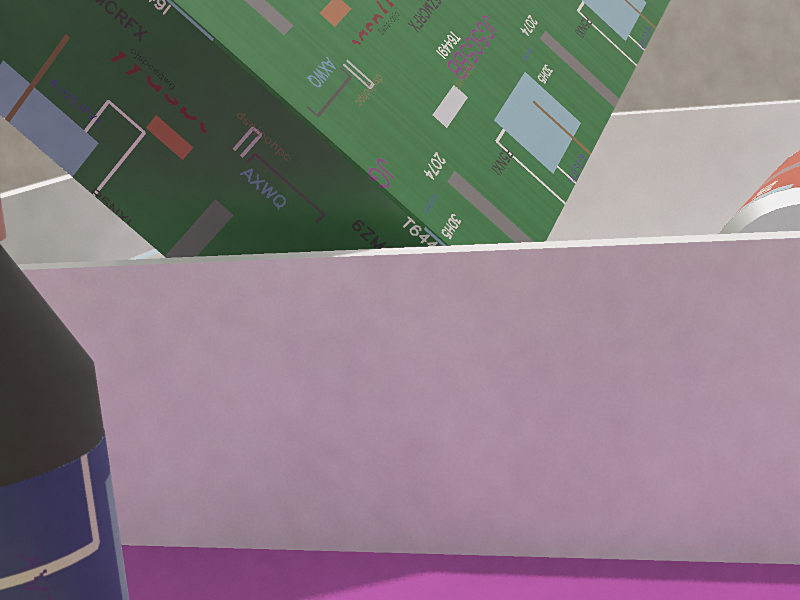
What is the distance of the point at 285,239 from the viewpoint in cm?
41.8

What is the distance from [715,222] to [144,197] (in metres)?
0.299

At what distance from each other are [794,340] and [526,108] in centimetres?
13.0

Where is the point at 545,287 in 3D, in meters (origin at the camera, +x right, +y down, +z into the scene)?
(0.033, -0.003, 0.377)

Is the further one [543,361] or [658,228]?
[658,228]

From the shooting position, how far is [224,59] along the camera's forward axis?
0.395 m

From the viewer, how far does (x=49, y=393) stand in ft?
0.835

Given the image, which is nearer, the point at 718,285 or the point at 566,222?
the point at 718,285

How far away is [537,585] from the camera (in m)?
0.375

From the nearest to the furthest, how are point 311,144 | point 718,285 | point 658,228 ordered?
point 718,285 → point 311,144 → point 658,228

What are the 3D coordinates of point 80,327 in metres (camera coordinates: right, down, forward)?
(-0.082, 0.007, 0.423)

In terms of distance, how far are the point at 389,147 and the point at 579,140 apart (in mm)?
80

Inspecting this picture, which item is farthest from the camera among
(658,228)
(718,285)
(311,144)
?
(658,228)

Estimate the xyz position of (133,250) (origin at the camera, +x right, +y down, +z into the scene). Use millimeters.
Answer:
(-111, -21, 685)

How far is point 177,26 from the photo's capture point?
15.53 inches

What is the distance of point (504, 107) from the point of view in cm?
45.5

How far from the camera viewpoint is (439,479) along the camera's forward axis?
0.397m

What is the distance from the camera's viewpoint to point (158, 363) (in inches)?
16.44

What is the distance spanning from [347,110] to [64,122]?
7.4 centimetres

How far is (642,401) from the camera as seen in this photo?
375 mm

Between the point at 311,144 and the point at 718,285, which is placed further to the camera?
the point at 311,144

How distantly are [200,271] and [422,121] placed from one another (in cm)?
7.1

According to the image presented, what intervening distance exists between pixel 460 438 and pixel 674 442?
0.169ft
